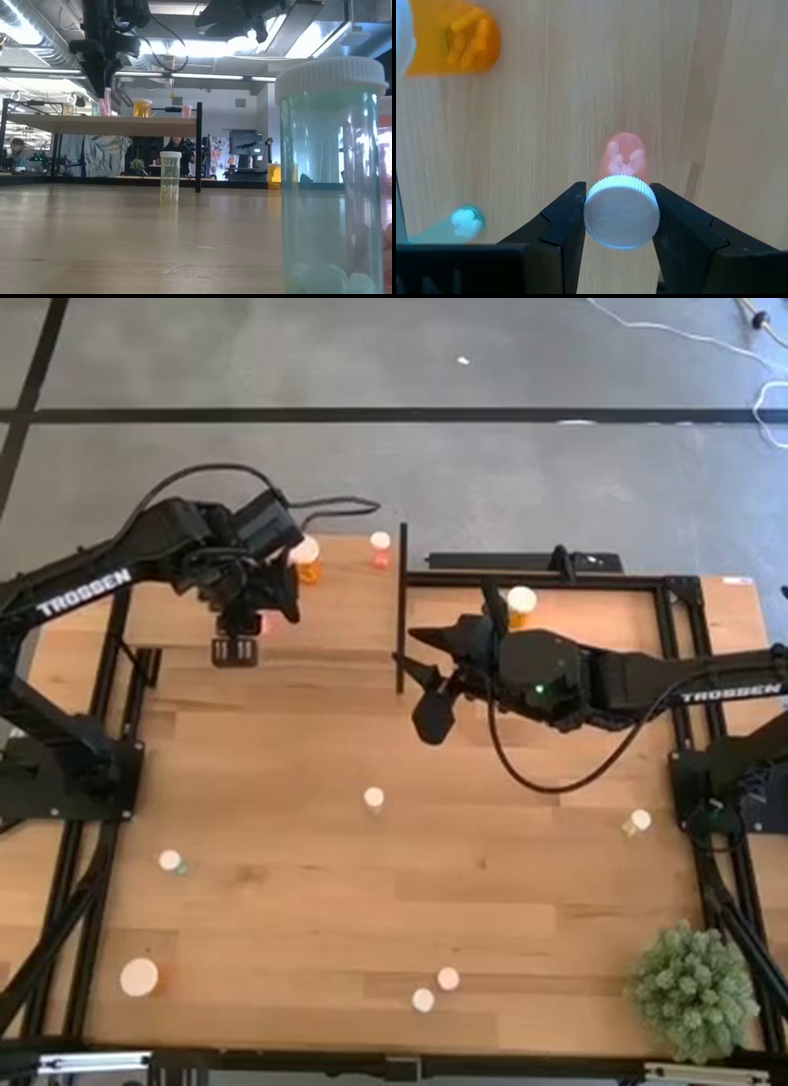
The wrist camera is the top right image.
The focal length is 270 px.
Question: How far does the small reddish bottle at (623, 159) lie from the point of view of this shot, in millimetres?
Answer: 155 mm

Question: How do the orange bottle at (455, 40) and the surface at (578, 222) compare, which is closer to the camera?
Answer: the surface at (578, 222)

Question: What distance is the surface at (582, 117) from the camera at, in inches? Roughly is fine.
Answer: 6 in

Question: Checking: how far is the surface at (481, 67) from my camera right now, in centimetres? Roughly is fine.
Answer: 16 cm

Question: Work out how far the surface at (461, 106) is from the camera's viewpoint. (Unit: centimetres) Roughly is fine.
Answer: 18 cm

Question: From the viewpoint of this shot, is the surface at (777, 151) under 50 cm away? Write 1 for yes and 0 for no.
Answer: 1

